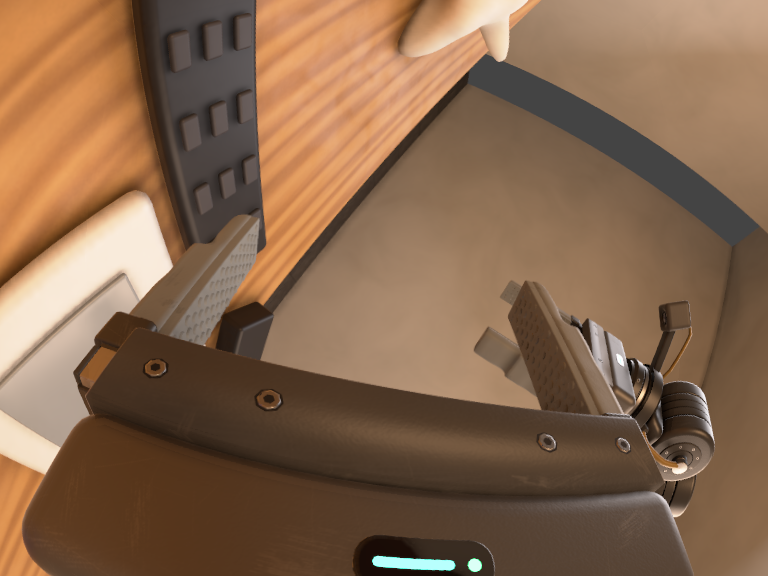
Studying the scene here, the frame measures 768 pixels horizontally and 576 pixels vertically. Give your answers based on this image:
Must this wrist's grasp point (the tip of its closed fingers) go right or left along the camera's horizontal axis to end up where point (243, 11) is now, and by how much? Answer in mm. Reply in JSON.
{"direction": "left", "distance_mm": 67}

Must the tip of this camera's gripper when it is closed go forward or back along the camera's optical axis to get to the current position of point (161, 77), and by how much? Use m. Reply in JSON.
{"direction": "back", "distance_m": 0.030}

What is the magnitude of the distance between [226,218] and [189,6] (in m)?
0.126

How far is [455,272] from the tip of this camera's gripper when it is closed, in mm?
1915

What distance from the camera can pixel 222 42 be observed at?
0.436 feet

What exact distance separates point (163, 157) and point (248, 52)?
0.214 ft

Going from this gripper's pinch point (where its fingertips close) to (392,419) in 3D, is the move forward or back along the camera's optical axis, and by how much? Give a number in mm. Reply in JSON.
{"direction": "back", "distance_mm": 92}

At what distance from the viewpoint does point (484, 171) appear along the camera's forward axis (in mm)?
2253

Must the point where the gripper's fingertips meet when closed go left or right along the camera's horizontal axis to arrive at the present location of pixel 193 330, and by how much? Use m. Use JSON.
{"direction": "left", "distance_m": 0.055}

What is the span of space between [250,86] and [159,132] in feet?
0.174

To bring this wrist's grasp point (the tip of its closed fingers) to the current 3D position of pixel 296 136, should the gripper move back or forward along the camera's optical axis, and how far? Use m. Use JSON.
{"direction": "forward", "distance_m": 0.099}

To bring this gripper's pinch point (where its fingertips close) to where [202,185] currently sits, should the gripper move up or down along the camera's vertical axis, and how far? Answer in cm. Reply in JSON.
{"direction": "up", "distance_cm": 4.6}

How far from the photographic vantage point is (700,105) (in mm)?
1234

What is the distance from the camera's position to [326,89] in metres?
0.247

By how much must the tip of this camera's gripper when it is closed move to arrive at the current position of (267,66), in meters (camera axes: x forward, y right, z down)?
(0.036, -0.071, -0.121)

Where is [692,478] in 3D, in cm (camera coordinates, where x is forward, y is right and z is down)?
(25.3, 30.2, 18.7)

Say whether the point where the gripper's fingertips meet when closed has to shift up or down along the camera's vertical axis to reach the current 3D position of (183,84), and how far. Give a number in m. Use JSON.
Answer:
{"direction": "up", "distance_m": 0.081}

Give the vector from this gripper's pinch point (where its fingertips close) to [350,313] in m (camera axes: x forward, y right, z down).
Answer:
(1.828, -0.178, 0.141)

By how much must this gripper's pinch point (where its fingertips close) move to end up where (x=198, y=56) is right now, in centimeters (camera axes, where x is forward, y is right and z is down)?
(-2.2, -8.4, -9.3)

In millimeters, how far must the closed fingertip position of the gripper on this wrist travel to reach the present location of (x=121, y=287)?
135
